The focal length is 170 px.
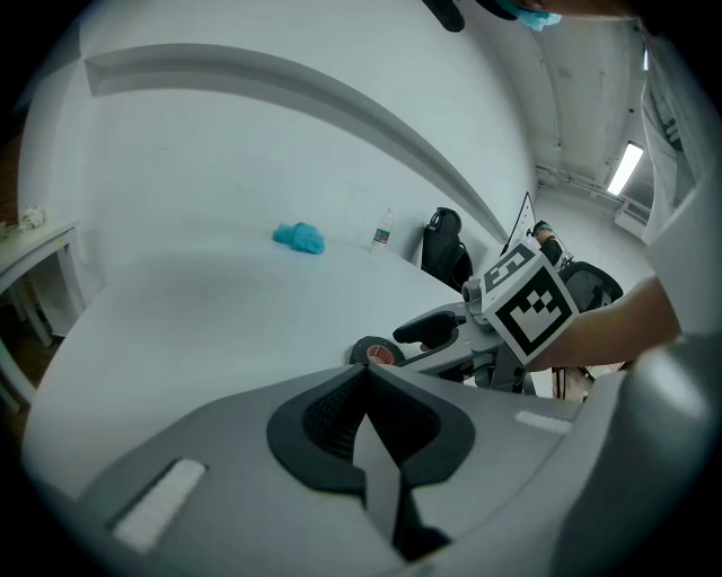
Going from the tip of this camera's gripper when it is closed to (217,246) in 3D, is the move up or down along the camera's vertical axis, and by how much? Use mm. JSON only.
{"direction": "up", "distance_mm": 161}

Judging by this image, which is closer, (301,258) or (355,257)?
(301,258)

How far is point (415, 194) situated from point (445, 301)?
0.959m

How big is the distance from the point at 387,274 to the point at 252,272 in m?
0.407

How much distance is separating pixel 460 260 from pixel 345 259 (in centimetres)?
96.9

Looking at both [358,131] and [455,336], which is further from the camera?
[358,131]

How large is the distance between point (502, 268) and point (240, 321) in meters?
0.308

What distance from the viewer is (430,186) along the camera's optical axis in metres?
1.167

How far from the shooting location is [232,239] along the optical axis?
17.20 inches

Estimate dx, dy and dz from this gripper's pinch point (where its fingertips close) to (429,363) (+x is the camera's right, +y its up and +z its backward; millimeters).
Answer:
(53, -19, -36)

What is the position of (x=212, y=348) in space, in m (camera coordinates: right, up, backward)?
(-0.170, -0.070, -0.147)

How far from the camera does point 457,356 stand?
132mm

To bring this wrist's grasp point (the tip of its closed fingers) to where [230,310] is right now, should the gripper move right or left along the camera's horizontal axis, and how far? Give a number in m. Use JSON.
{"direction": "left", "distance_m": 0.199}

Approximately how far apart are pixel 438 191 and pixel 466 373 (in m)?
1.487

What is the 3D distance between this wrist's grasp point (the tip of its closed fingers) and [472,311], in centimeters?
11.1

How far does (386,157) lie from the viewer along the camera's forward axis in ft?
2.897

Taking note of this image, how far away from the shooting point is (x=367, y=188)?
0.931m

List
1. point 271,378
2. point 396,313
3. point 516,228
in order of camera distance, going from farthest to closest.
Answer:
1. point 516,228
2. point 396,313
3. point 271,378

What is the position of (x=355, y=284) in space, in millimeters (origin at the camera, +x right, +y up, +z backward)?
(-20, 5, -425)

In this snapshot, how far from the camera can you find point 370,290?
0.422 meters

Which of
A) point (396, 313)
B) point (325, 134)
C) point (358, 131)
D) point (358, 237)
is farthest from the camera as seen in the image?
point (358, 237)

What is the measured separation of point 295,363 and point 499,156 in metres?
2.361

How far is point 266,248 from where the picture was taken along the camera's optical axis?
455 millimetres

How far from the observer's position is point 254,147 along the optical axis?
0.547 meters

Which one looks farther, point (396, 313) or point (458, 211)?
point (458, 211)

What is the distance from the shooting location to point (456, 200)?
1.397 metres

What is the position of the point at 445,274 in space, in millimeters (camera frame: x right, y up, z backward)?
(577, 86, -1144)
